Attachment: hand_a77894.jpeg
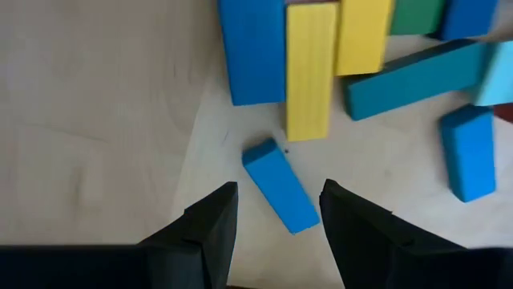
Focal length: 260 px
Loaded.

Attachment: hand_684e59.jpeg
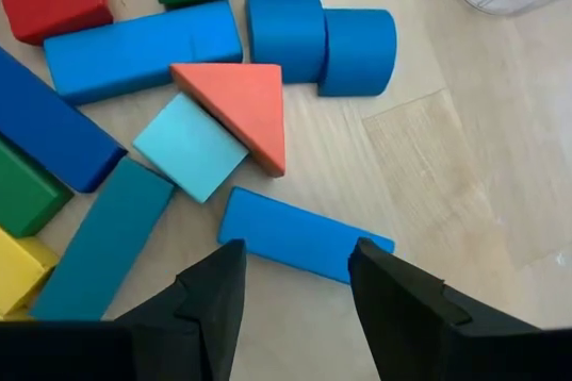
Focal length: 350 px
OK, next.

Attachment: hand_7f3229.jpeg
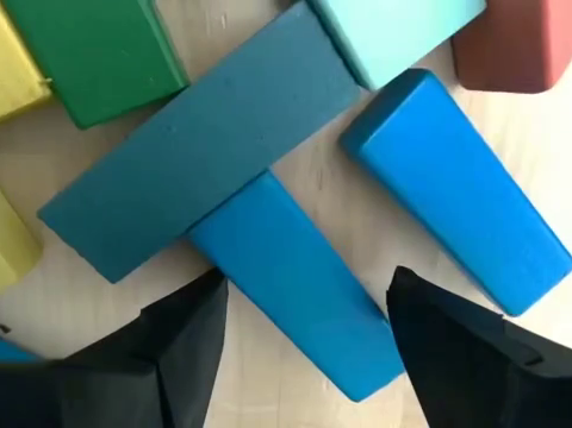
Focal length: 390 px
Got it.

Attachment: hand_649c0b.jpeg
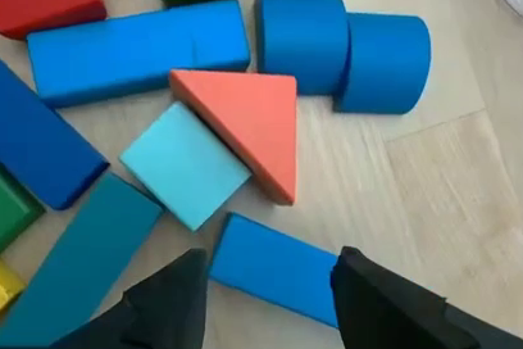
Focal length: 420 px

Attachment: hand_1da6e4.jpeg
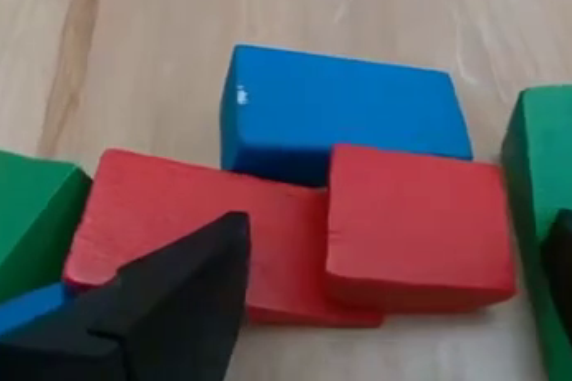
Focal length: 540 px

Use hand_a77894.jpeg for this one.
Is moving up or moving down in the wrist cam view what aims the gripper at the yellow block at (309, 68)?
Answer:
Up, as the camera sees it.
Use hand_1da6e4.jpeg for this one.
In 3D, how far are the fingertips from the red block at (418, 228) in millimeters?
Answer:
5 mm in a straight line.
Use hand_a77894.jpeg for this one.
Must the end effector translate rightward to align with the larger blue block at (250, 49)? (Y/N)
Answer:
N.
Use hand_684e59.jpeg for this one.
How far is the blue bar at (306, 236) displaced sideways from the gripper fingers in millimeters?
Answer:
Looks like 5 mm to the right.
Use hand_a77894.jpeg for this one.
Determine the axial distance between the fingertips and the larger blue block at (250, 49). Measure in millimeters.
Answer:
39 mm in the pointing direction.
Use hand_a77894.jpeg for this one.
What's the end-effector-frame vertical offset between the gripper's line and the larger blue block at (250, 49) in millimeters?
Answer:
The larger blue block at (250, 49) is 55 mm up.
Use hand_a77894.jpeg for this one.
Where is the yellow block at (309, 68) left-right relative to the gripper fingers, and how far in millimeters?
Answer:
Roughly 16 mm to the right.
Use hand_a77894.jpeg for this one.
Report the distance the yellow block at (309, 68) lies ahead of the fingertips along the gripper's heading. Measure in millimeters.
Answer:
About 42 mm.
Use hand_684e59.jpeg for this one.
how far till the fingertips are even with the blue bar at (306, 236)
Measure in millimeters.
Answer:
It's 34 mm.
